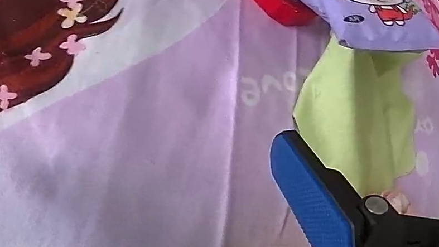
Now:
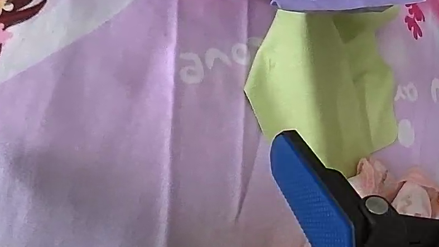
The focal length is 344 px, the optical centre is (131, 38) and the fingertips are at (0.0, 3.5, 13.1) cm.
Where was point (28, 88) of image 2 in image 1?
[102, 100]
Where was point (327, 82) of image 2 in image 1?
[363, 113]
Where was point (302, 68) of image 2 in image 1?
[346, 100]
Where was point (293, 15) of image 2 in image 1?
[345, 51]
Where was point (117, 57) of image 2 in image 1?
[186, 77]
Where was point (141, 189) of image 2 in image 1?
[202, 201]
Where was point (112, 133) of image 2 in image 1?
[180, 148]
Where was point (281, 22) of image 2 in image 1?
[330, 55]
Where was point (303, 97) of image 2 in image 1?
[345, 126]
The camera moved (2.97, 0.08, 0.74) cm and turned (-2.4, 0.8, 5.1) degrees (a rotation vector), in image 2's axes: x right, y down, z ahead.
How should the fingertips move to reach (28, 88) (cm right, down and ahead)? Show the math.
In image 1: (102, 100)
Lens distortion: small
With the camera's turn undone = (102, 100) rotated by (2.4, -0.8, -5.1) degrees = (102, 88)
Shift in x = 102 - 28 = 74 px
Pixels from centre = 102 - 131 = -29 px
Depth = (focal length * move right - pixels from centre * move ahead) / shift = (344 * 2.97 - (-29) * 0.74) / 74 = (1021.68 - (-21.46)) / 74 = 1043.14 / 74 = 14.1 cm
Right of the camera: about -4.4 cm
Down from the camera: about 2.1 cm
From the fingertips = (right, down, depth) - fingertips = (-4.4, 2.1, 14.1) - (0.0, 3.5, 13.1) = (-4.4, -1.4, 1.0) cm
Would the fingertips close on that exact spot? maybe
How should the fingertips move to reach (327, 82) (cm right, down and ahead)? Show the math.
In image 1: (363, 113)
Lens distortion: too large to triangulate
Depth by eye: about 14.0 cm
Right of the camera: about 9.1 cm
Down from the camera: about 2.1 cm
From the fingertips = (right, down, depth) - fingertips = (9.1, 2.1, 14.0) - (0.0, 3.5, 13.1) = (9.1, -1.4, 0.9) cm
Would the fingertips close on that exact spot? no
